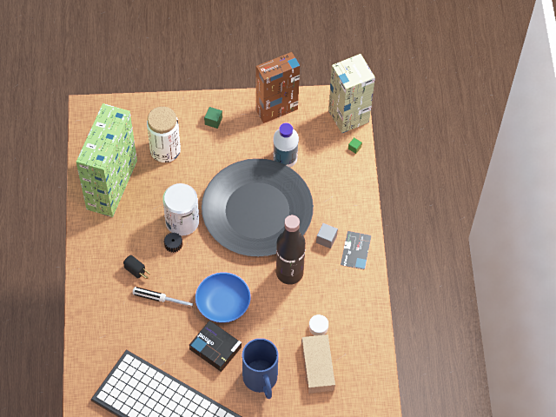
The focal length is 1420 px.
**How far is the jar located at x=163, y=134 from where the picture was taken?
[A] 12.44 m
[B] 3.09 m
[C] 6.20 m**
[B] 3.09 m

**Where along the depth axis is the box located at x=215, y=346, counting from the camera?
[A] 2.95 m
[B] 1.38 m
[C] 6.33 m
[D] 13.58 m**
[A] 2.95 m

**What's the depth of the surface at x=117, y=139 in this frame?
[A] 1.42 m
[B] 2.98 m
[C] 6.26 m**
[B] 2.98 m

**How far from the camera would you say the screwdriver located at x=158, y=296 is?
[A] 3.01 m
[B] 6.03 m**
[A] 3.01 m

